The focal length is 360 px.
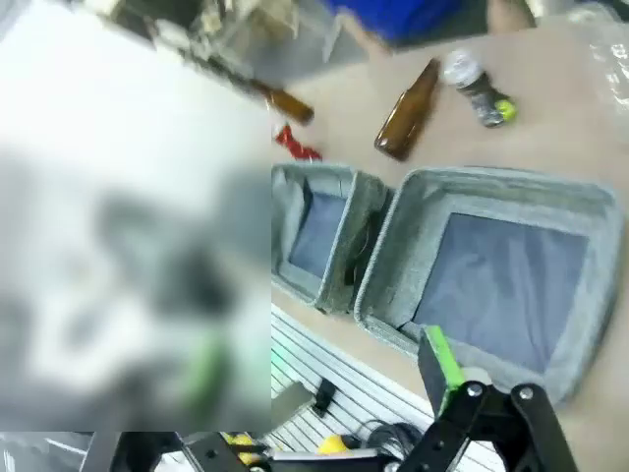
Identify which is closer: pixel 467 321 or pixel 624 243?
pixel 624 243

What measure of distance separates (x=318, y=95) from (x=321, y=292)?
0.599 m

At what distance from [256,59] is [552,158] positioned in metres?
4.799

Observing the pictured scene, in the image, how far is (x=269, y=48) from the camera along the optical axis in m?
4.047

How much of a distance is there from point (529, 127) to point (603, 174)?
0.437ft

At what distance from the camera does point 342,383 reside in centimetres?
73.3

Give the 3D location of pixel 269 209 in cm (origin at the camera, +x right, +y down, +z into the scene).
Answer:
(-9.5, -7.0, 72.9)

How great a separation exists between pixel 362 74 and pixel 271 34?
3796 millimetres

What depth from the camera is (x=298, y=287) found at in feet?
2.164

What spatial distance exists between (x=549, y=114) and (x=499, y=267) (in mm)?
228

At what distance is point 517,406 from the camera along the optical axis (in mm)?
83

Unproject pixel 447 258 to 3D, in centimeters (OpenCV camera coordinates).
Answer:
(17.7, 1.9, 45.7)

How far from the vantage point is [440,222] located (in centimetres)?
47.8

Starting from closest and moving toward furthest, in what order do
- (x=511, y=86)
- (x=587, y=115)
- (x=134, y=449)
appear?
(x=134, y=449), (x=587, y=115), (x=511, y=86)

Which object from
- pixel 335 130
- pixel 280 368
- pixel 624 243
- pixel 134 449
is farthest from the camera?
pixel 280 368

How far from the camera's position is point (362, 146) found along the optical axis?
68.8 cm

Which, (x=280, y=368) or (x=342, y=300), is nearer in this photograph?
(x=342, y=300)

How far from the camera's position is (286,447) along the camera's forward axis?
0.789 meters

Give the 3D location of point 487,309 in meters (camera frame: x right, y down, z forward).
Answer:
(0.206, 0.078, 0.389)

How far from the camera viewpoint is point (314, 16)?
10.518ft

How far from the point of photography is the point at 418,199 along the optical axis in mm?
477

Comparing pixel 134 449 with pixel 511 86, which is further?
pixel 511 86

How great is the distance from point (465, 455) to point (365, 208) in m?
0.428
